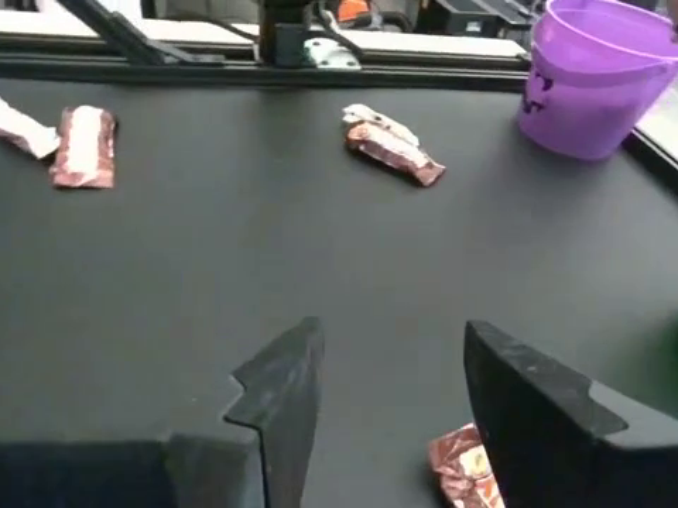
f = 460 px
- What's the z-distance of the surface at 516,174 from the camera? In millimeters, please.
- 439 mm, roughly.
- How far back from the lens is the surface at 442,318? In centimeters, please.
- It's about 30.0 cm away.
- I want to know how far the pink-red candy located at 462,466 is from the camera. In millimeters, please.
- The pink-red candy located at 462,466 sits about 212 mm away.
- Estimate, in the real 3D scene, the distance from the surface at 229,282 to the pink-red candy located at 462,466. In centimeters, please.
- Best guess: 17.7 cm.
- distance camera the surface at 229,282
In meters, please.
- 0.301 m or so.
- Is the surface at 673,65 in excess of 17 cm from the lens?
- Yes.
